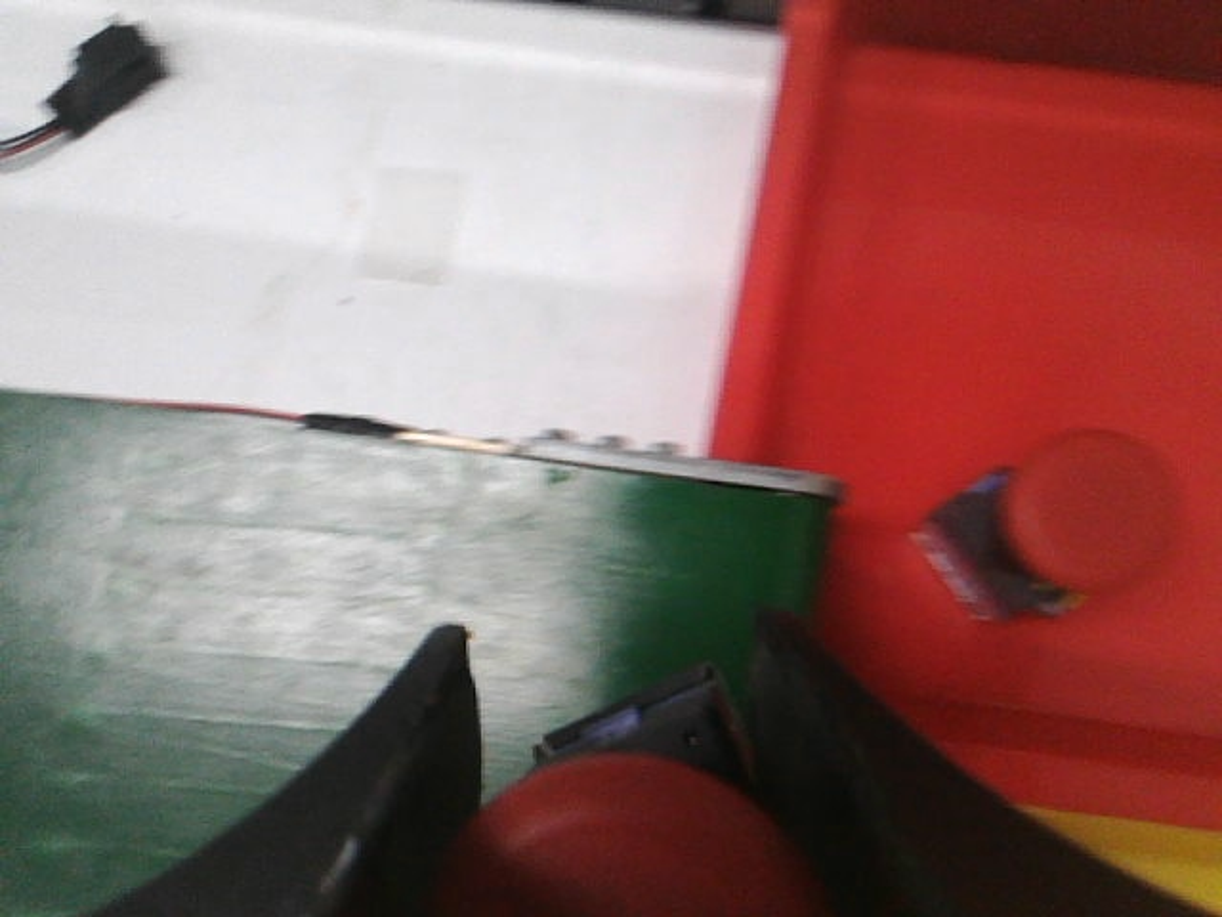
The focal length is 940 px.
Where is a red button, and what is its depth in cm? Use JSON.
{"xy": [623, 841], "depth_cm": 8.4}
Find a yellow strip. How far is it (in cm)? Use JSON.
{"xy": [1125, 841], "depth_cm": 25.3}
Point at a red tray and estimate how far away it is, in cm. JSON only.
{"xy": [917, 287], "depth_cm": 30.8}
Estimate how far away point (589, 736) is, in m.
0.118
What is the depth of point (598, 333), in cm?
30.6
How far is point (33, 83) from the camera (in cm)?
33.9
